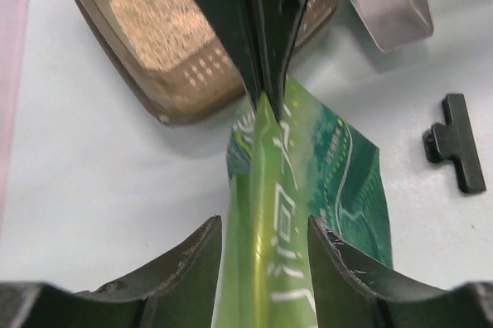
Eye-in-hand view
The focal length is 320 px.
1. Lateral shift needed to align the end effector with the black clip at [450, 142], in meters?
Right: 0.18m
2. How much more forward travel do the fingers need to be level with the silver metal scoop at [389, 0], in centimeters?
About 31cm
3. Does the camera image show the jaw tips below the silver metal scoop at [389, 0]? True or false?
True
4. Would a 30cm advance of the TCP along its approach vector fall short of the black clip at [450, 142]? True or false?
False
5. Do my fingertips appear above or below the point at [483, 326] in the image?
Above
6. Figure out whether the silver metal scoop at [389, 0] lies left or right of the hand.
Right
